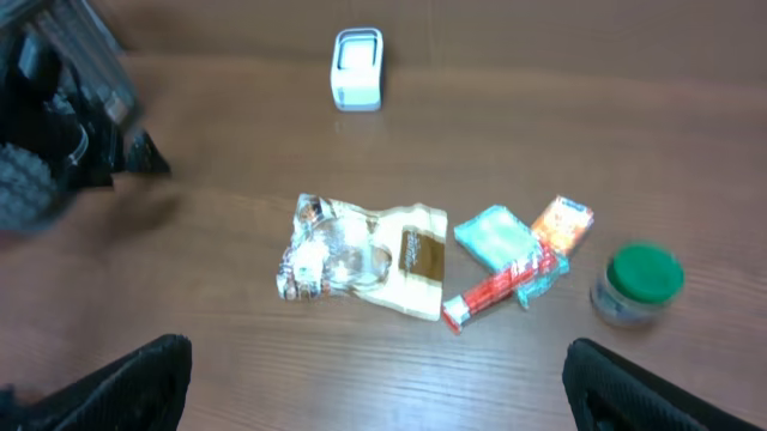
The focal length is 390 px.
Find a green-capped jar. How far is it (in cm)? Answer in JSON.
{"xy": [642, 281], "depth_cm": 39.0}
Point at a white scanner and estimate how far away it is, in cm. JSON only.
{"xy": [356, 68], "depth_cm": 69.6}
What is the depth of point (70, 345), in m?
0.54
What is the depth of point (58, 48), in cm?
62.7
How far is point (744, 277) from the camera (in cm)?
46.2
